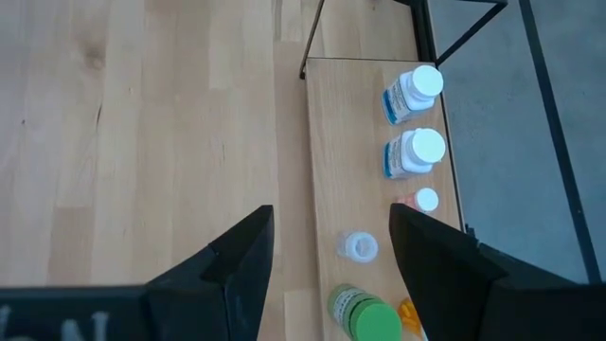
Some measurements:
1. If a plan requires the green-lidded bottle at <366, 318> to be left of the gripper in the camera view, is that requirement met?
No.
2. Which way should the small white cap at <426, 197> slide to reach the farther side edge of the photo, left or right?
Left.
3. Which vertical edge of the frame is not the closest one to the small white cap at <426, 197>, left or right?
Left.
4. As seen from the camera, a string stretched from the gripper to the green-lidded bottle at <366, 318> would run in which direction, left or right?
Right.
